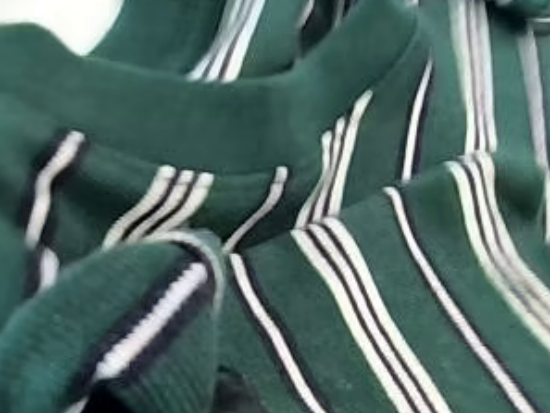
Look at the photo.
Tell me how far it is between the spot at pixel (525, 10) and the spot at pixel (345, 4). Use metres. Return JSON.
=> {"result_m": 0.089}
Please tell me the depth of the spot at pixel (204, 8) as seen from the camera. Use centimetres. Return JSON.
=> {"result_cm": 17.7}
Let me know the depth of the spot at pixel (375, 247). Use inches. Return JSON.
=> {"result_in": 5.9}
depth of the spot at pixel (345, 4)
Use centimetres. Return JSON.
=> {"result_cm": 18.9}
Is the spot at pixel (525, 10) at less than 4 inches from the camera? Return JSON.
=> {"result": false}
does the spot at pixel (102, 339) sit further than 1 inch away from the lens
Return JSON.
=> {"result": true}
